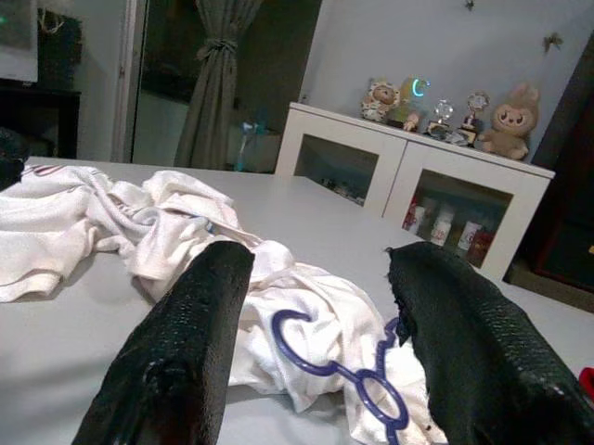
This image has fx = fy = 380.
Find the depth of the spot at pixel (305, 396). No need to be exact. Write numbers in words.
two hundred sixty-seven millimetres
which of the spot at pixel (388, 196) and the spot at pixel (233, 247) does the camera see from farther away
the spot at pixel (388, 196)
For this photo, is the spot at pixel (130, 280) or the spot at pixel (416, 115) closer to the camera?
the spot at pixel (130, 280)
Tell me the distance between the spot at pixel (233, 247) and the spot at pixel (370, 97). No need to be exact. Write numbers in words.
one thousand four hundred eighty-three millimetres
